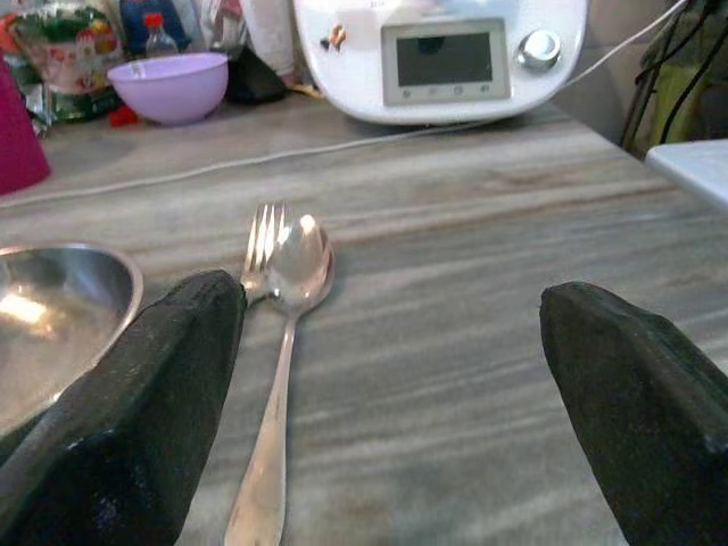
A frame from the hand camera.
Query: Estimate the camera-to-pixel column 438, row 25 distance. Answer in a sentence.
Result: From the lens, pixel column 438, row 25 is about 452 mm away.
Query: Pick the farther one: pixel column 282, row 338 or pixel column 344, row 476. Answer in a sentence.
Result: In terms of distance to the camera, between pixel column 282, row 338 and pixel column 344, row 476 the larger belongs to pixel column 282, row 338.
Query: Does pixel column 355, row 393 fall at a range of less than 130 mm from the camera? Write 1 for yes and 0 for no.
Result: 0
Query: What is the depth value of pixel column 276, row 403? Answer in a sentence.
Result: Seen from the camera, pixel column 276, row 403 lies at a depth of 195 mm.
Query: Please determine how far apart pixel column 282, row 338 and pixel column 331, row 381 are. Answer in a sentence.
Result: In the real scene, pixel column 282, row 338 and pixel column 331, row 381 are separated by 39 mm, point to point.
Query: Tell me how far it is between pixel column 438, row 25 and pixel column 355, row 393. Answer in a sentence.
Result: Measured point to point, pixel column 438, row 25 and pixel column 355, row 393 are 393 mm apart.
